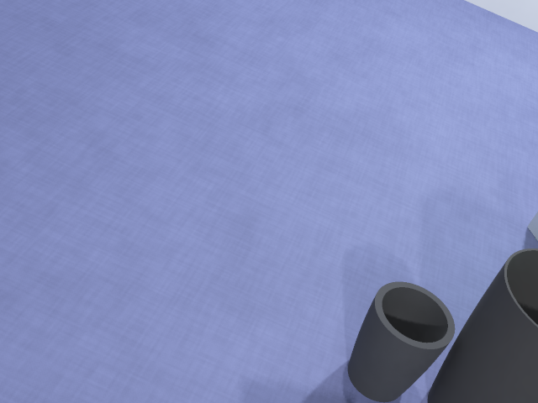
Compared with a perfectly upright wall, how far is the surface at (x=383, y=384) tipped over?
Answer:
About 8 deg.
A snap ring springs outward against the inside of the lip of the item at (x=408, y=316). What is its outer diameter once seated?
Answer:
About 4.4 centimeters.
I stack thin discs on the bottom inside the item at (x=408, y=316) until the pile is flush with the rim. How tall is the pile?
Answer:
About 5.9 centimeters.
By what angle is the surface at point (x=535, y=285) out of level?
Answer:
About 89 deg.
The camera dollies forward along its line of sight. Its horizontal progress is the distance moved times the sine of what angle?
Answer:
About 52 deg.
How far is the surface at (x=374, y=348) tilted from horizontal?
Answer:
About 86 deg.
